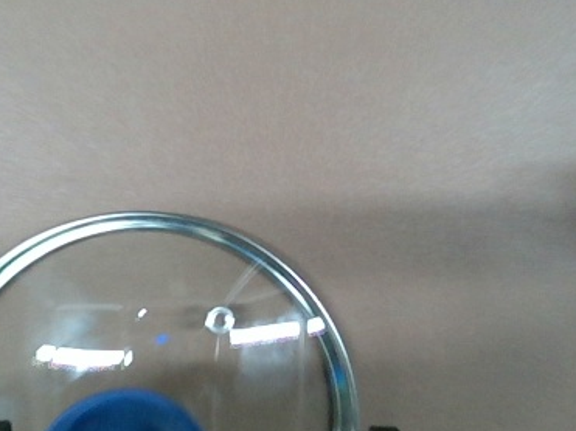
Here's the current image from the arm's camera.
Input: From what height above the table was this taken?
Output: The camera is at 24.3 cm.
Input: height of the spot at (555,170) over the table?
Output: Its height is 0.0 cm.
